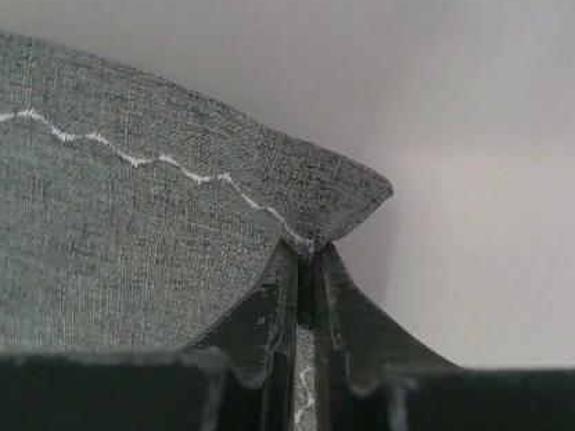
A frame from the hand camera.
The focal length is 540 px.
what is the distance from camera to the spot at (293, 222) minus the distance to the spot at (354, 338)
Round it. 7 centimetres.
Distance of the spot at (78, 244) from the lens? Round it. 18 centimetres.
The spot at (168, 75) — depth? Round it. 17 centimetres.
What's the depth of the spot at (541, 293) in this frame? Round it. 19 centimetres.
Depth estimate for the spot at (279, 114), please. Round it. 17 centimetres.
